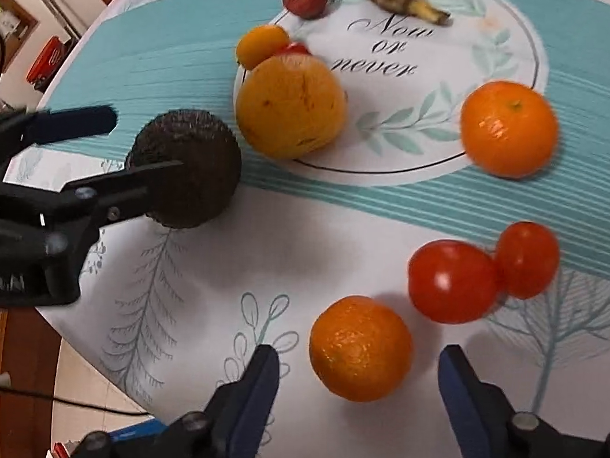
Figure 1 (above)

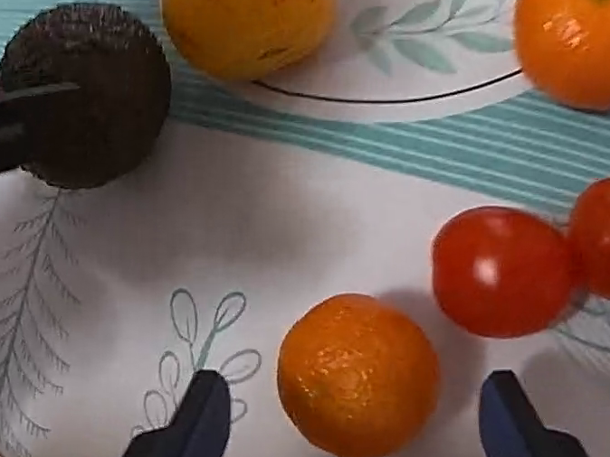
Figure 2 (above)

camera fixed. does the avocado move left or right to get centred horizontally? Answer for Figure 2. right
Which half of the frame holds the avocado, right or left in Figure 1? left
